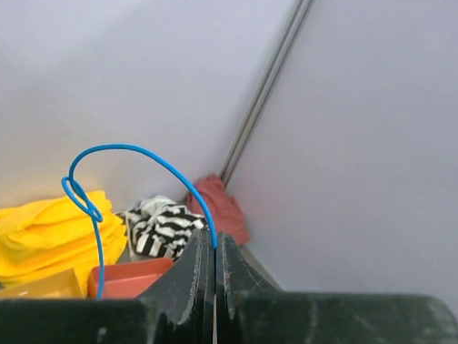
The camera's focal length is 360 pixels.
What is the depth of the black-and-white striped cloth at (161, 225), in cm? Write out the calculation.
Physical size ≈ 15.8 cm
Opposite edges: (144, 255), (175, 202)
Size in pixels = √((175 - 144)² + (255 - 202)²) = 61 px
Distance = focal length × physical size / size in pixels = 360 × 15.8 / 61 = 93.2 cm
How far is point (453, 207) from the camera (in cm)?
66.3
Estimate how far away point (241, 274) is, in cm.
9.3
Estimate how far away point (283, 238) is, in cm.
98.9
